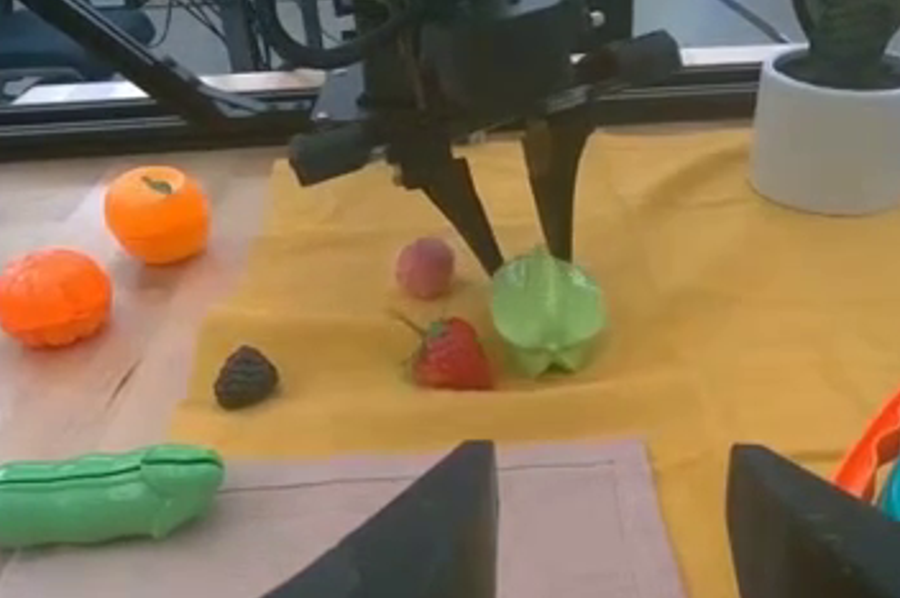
Operator: Were the fruit at column 451, row 359 dragged directly toward the gripper, would it drift right or left in this view?
Robot: right
Operator: Could a small leftward step, from the camera's view, help line the gripper up with the fruit at column 451, row 359?
Robot: yes
